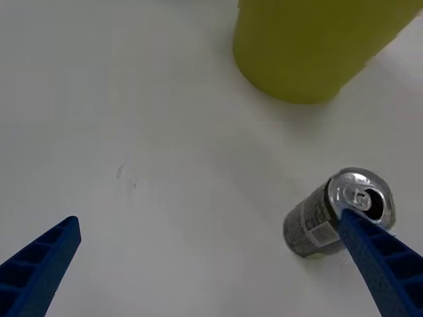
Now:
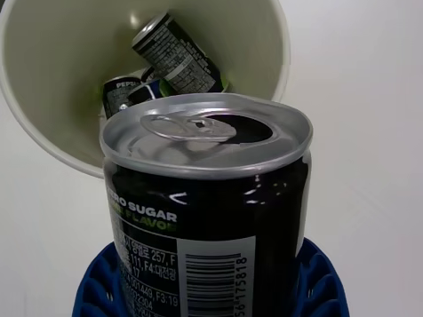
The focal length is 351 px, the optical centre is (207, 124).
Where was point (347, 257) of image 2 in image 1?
out of view
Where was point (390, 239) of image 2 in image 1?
out of view
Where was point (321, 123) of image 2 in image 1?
out of view
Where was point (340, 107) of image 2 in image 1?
out of view
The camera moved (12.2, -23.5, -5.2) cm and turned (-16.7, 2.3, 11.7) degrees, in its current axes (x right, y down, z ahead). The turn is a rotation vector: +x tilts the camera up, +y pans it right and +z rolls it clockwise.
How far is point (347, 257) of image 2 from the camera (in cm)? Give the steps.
Match in image 1: out of view, so can't triangulate
Estimated depth ≈ 44.3 cm
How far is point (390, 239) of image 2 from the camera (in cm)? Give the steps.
Match in image 1: out of view, so can't triangulate
Estimated depth ≈ 45.4 cm
